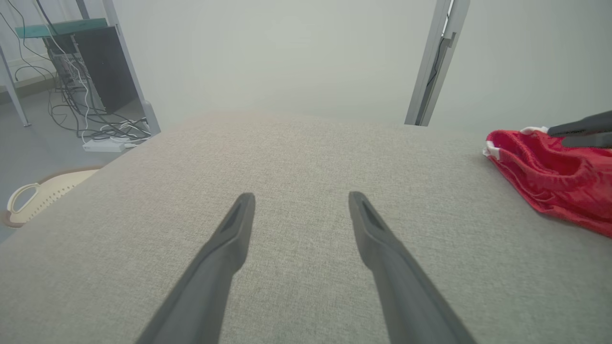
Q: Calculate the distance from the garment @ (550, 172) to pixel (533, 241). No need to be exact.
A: 0.09 m
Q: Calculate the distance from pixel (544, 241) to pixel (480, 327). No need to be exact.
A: 0.12 m
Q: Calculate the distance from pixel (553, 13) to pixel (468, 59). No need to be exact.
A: 0.19 m
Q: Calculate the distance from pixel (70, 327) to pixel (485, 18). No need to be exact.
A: 0.85 m
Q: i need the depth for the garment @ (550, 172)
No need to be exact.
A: 0.23 m
